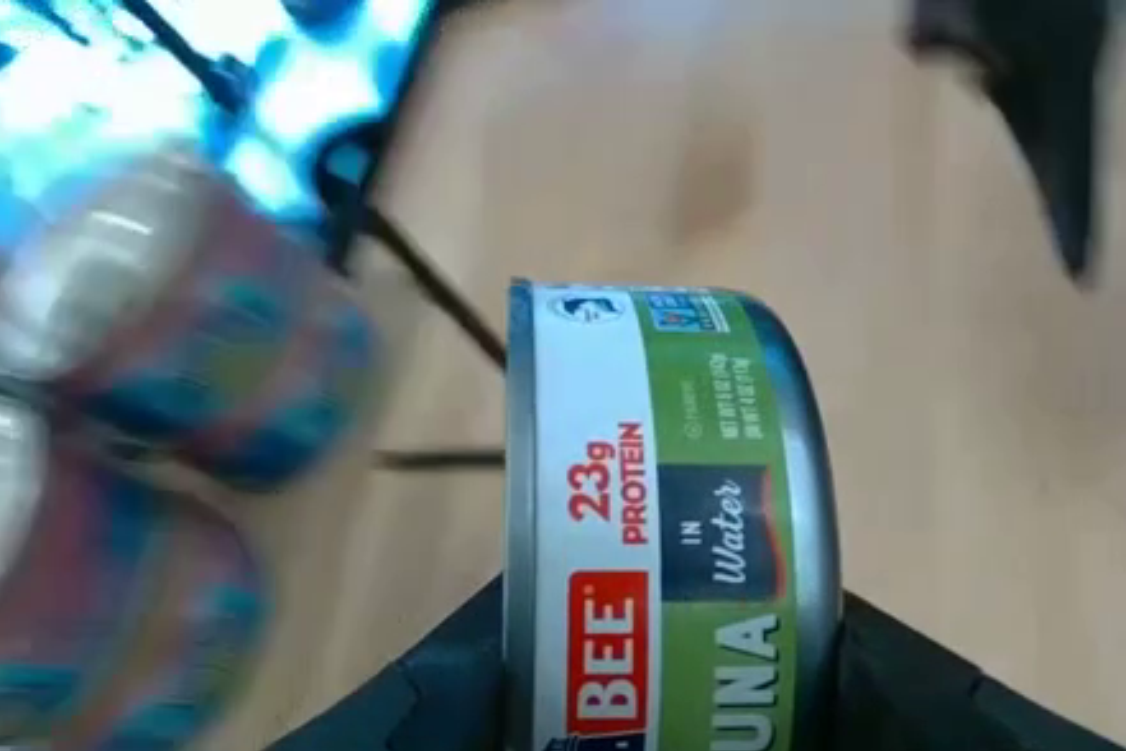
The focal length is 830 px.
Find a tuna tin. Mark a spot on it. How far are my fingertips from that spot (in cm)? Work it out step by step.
Where the fingertips would meet: at (645, 612), depth ≈ 11.0 cm
Tuna tin: at (180, 318), depth ≈ 21.7 cm
Ahead = object depth - fingertip depth = 21.7 - 11.0 = 10.7 cm
Right of the fingertips ≈ -11.2 cm
Down from the fingertips ≈ -5.8 cm
Total distance = √(ahead² + right² + down²) = √(10.7² + (-11.2)² + (-5.8)²) = 16.5 cm
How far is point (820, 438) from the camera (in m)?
0.089
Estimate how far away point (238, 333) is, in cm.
23.0
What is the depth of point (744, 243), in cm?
43.7
